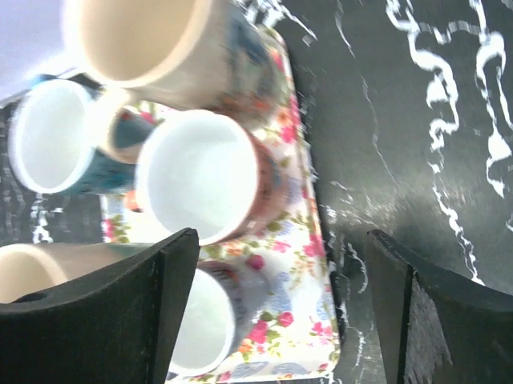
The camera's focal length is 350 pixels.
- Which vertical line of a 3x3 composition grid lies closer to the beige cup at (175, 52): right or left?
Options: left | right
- left
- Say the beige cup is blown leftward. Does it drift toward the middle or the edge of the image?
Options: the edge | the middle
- the edge
